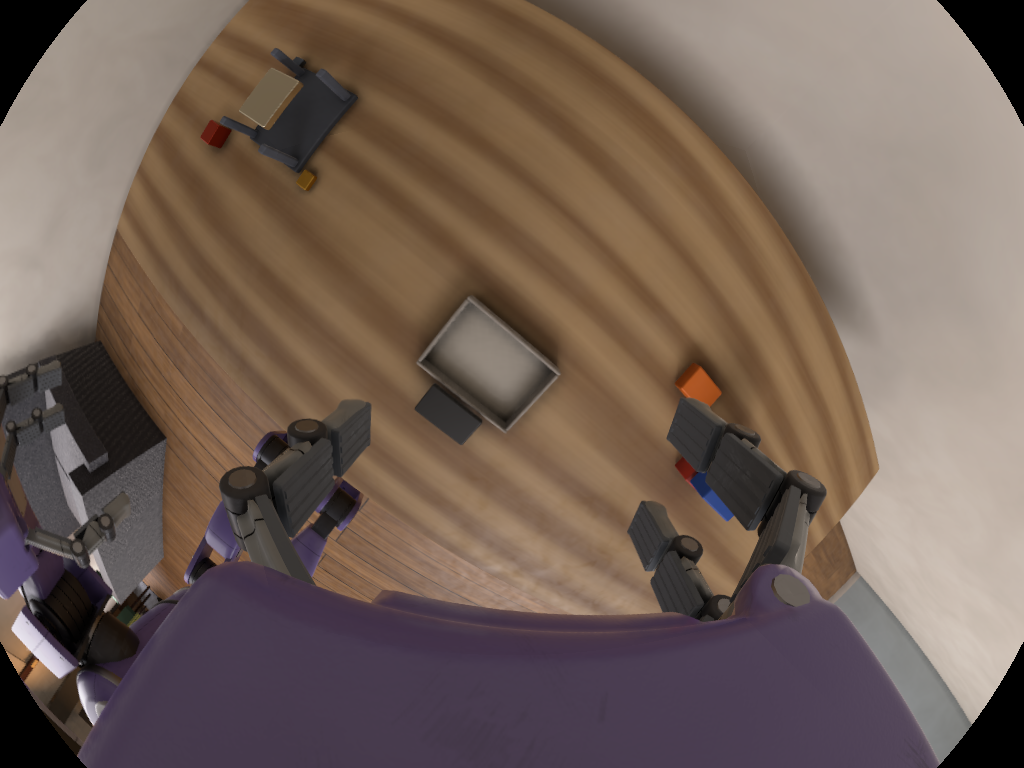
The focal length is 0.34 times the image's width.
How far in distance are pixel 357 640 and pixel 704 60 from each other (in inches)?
23.56

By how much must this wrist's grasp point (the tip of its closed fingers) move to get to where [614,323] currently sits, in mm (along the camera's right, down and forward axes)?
(85, -80, 136)

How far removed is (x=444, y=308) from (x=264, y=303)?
188mm

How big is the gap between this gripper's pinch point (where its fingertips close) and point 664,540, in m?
0.07

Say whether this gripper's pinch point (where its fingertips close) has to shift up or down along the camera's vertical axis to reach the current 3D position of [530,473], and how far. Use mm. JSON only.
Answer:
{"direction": "down", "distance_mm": 57}

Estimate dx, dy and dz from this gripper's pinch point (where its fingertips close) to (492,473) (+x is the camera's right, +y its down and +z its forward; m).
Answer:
(-0.021, 0.057, 0.179)

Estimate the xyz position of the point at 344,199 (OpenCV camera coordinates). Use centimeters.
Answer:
(-14.6, -16.1, 24.7)

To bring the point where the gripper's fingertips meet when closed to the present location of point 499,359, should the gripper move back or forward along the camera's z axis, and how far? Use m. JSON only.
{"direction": "forward", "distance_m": 0.143}

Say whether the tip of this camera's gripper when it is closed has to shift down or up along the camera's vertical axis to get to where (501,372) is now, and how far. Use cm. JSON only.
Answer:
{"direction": "up", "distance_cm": 3.8}

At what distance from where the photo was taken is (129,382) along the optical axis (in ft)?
3.73

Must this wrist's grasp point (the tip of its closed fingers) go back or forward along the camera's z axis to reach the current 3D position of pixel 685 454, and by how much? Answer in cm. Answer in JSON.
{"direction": "back", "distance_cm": 2.1}

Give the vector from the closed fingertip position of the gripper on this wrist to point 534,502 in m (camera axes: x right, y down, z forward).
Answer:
(0.021, 0.091, 0.190)

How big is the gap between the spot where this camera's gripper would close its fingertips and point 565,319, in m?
0.16

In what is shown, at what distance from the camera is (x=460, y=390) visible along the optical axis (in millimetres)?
288

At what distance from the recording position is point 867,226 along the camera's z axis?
266mm

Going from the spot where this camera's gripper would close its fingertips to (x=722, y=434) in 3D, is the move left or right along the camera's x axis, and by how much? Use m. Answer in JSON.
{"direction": "right", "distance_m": 0.077}

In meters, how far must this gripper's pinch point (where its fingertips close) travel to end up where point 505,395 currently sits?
0.15

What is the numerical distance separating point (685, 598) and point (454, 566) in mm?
1535

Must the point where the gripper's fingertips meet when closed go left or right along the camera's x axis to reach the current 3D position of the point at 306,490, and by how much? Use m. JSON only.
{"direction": "left", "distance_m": 0.064}

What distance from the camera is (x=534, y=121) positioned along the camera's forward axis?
9.00 inches
